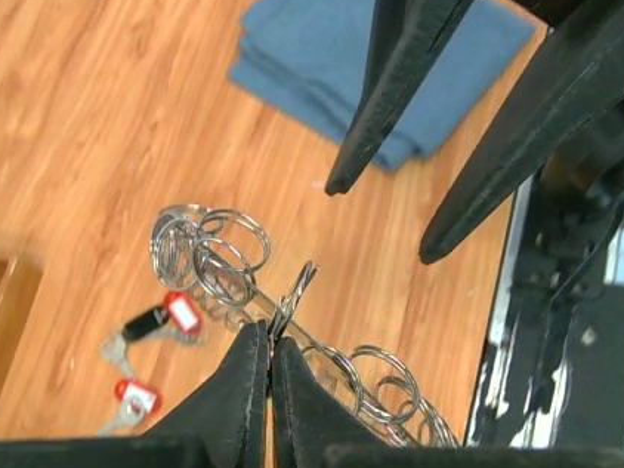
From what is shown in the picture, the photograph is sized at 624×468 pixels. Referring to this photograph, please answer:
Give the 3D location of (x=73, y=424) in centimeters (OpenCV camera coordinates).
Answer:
(-21.5, 17.1, 49.7)

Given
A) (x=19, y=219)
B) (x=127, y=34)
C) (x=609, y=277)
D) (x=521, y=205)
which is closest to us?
(x=609, y=277)

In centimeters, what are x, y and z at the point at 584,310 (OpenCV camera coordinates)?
(22.8, 6.4, 49.5)

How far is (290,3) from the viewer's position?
0.63m

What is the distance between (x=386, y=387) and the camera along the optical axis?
48.9 centimetres

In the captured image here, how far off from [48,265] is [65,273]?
0.074ft

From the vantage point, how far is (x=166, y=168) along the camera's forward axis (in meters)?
0.59

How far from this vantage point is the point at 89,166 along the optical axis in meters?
0.60

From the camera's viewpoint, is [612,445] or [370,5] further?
[370,5]

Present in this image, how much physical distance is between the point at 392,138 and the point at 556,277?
0.627 ft

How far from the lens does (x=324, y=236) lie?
54.6 centimetres

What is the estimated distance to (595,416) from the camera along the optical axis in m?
0.46

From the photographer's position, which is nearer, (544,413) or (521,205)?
(544,413)

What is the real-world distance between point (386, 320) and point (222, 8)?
1.332ft

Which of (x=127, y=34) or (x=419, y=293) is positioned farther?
(x=127, y=34)

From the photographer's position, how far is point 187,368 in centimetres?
50.8

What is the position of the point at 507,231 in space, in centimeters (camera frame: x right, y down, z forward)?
(17.6, -0.1, 53.4)

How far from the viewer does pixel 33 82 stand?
0.66 metres

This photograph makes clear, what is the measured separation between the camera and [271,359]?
0.12 metres

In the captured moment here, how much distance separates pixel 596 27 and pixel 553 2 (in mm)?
47

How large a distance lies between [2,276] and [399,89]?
54.8 cm

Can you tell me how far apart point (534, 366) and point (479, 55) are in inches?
11.87

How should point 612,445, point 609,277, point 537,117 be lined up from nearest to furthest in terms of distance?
point 537,117 → point 612,445 → point 609,277
